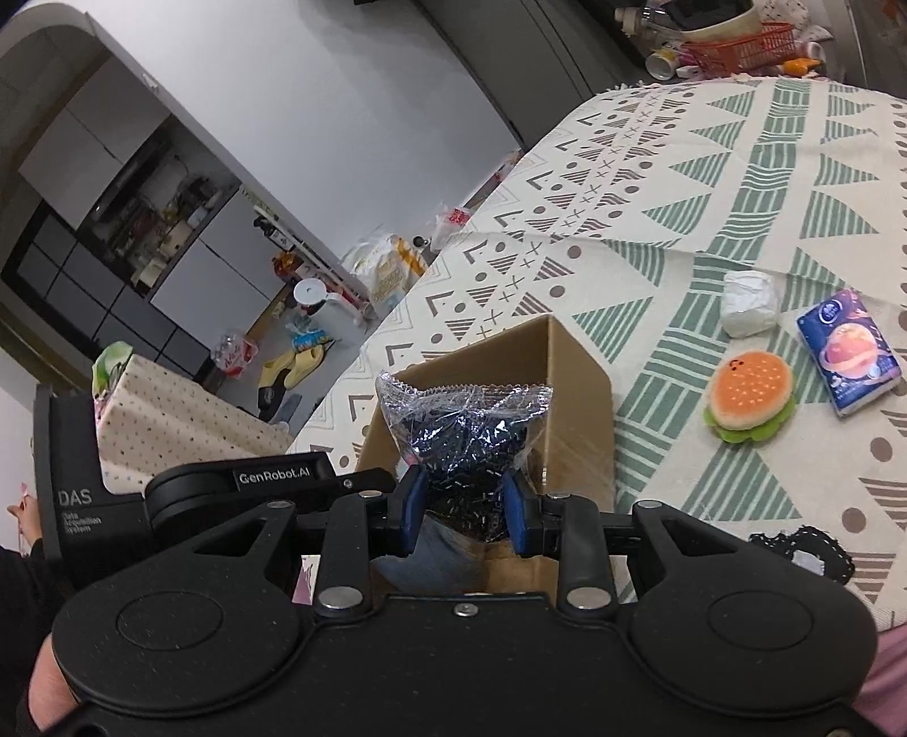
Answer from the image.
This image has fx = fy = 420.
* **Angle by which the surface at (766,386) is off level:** 5 deg
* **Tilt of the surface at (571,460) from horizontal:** 84 deg
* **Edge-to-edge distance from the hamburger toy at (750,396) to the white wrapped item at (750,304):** 0.033 m
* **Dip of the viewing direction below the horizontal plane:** 36 deg
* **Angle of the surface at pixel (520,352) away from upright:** 10 deg
